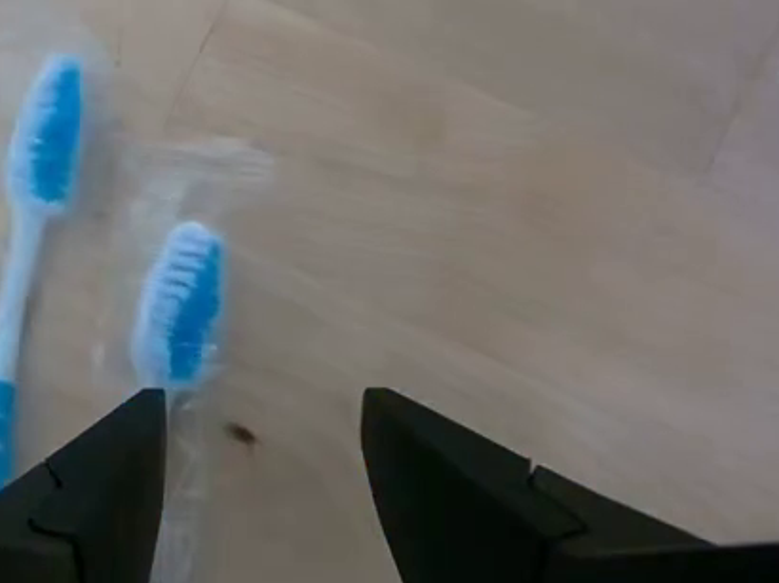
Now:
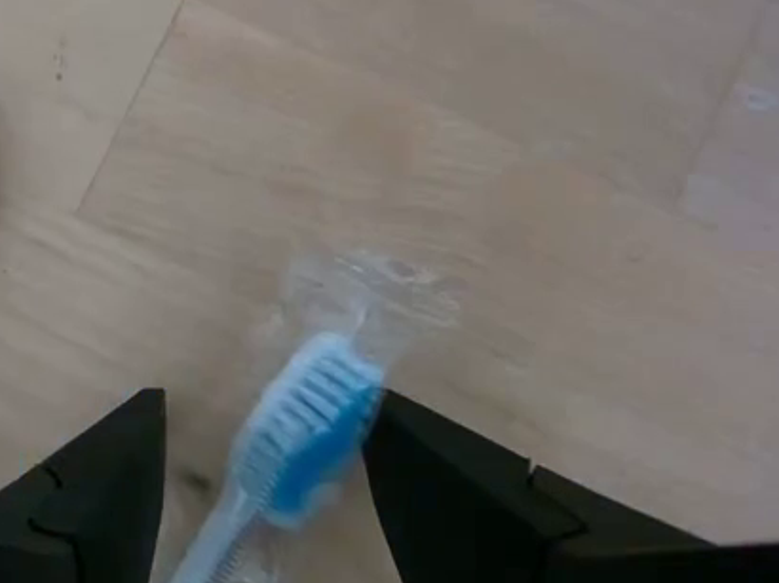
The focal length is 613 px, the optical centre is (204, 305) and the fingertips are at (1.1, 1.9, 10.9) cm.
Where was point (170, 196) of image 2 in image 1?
[220, 172]
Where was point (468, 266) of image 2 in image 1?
[493, 235]
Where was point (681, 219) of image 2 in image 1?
[704, 193]
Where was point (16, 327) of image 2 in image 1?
[82, 296]
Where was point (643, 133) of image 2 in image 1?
[671, 110]
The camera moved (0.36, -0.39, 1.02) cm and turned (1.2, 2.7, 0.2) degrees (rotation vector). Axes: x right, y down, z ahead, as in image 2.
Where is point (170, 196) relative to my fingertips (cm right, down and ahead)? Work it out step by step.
Same point in image 1: (220, 172)
Lens distortion: small
With the camera's turn undone = (220, 172) rotated by (-1.2, -2.7, -0.2) degrees = (191, 185)
Shift in x = 191 - 170 = 21 px
Pixels from centre = 191 - 204 = -13 px
Depth = (focal length * move right - pixels from centre * move ahead) / shift = (613 * 0.36 - (-13) * 1.02) / 21 = (220.68 - (-13.26)) / 21 = 233.94 / 21 = 11.1 cm
Right of the camera = (x - centre x) * depth / focal length = (170 - 204) * 11.1 / 613 = -0.6 cm
Down from the camera = (y - centre y) * depth / focal length = (196 - 305) * 11.1 / 613 = -2.0 cm
Offset = (right, down, depth) - fingertips = (-0.6, -2.0, 11.1) - (1.1, 1.9, 10.9) = (-1.7, -3.9, 0.2) cm
Between the fingers? no
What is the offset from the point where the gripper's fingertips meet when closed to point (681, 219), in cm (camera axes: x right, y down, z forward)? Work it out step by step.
Same point in image 1: (704, 193)
Lens distortion: small, but the point shifts too little to triangulate reliably
Depth ≈ 11.2 cm
Right of the camera = (x - centre x) * depth / focal length = (681 - 204) * 11.2 / 613 = 8.7 cm
Down from the camera = (y - centre y) * depth / focal length = (219 - 305) * 11.2 / 613 = -1.6 cm
Offset = (right, down, depth) - fingertips = (8.7, -1.6, 11.2) - (1.1, 1.9, 10.9) = (7.6, -3.5, 0.3) cm
Between the fingers? no
